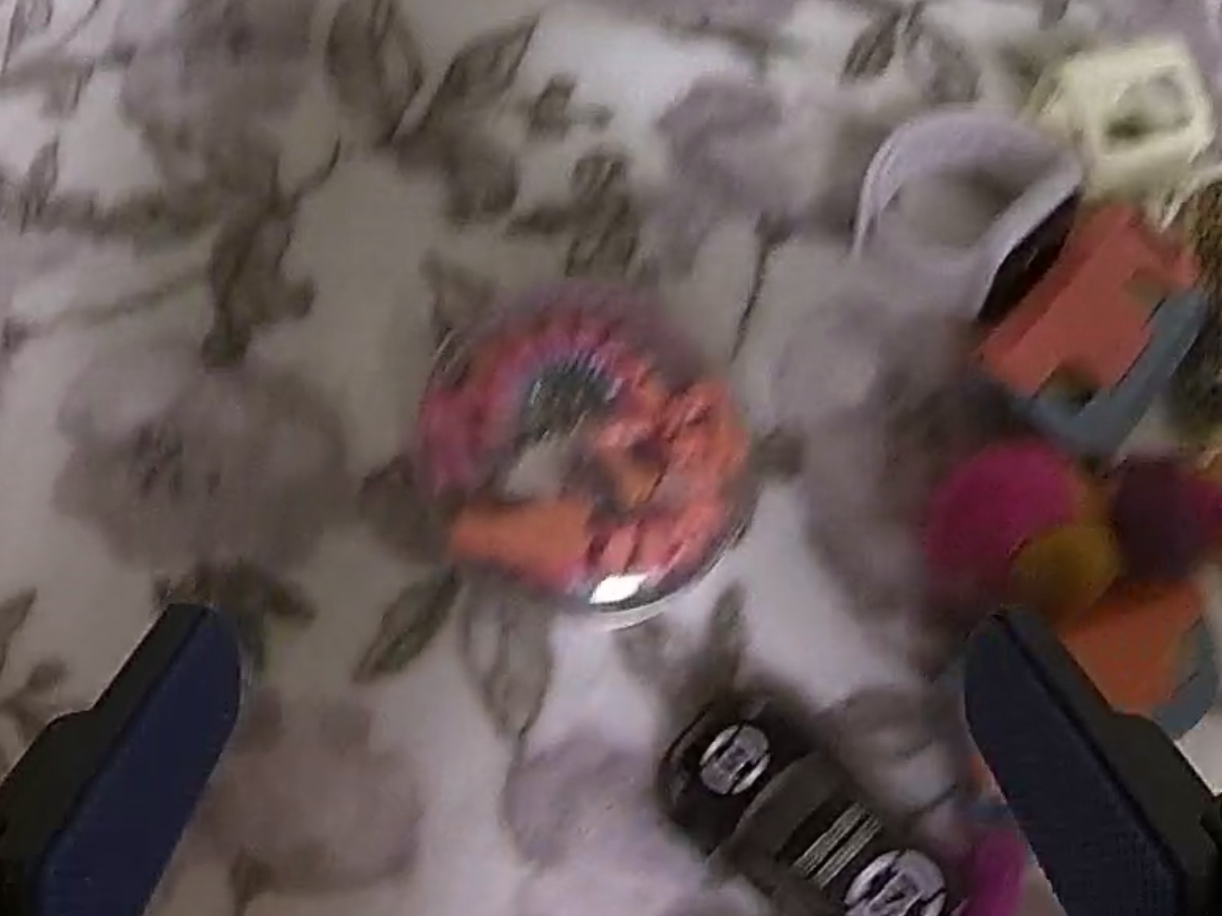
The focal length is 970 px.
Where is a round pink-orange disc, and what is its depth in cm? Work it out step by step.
Position in the image: (576, 468)
Edges: (427, 384), (743, 510)
Apparent size = sqrt((743 - 427)^2 + (510 - 384)^2) = 340 px
Physical size ≈ 6.8 cm
Depth = focal length * physical size / apparent size = 970 * 6.8 / 340 = 19.4 cm
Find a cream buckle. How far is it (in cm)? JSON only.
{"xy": [1123, 115], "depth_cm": 22.8}
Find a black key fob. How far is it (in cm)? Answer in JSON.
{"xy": [810, 821], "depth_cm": 16.5}
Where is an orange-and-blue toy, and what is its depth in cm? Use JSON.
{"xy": [1086, 323], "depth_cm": 21.0}
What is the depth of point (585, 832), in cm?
18.5
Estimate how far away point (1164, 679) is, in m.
0.180
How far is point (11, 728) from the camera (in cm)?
18.4
